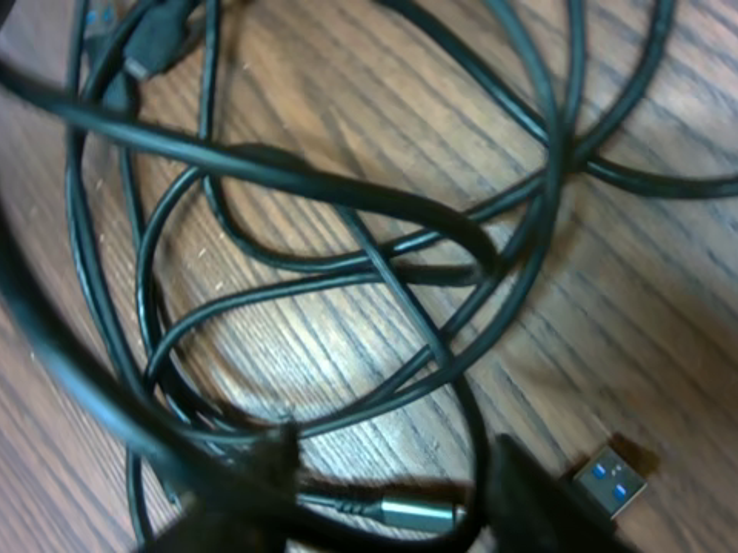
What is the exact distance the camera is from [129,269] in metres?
0.184

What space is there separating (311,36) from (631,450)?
142 millimetres

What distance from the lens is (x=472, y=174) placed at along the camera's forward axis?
0.424 feet

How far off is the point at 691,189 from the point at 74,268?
20.5cm

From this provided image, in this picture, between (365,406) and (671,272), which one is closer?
(671,272)

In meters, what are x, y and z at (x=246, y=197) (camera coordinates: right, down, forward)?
(-0.038, -0.025, 0.160)

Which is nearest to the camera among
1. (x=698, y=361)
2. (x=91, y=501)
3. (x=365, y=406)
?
(x=698, y=361)

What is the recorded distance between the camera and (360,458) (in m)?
0.149

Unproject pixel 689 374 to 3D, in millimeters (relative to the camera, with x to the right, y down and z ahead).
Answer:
(74, 23, 111)

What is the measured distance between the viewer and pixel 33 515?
217mm

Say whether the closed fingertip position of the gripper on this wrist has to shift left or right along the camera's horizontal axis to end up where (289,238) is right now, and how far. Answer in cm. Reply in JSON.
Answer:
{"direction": "left", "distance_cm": 2.9}

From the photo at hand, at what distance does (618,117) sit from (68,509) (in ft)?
0.791

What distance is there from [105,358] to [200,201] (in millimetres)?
75

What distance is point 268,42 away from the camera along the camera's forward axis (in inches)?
6.01

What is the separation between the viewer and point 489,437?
0.434ft

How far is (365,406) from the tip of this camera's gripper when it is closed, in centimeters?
5.1

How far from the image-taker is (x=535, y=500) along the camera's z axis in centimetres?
6.5

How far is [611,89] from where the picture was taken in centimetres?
11.4

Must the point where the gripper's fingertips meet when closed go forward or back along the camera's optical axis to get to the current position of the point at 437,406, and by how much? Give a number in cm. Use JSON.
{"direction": "forward", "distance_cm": 4.3}

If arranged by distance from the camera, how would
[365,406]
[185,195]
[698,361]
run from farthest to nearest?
1. [185,195]
2. [365,406]
3. [698,361]

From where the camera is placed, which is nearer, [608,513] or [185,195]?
[608,513]

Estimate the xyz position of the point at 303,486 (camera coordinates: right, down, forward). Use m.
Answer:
(-0.020, 0.066, 0.158)

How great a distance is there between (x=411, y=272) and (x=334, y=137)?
4.6 cm

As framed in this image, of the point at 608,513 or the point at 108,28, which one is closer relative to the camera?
the point at 608,513

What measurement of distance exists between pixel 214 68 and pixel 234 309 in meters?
0.077

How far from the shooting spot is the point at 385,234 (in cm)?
14.1

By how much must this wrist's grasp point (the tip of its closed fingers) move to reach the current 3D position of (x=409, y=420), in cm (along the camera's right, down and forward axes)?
(0.6, 0.7, 4.7)
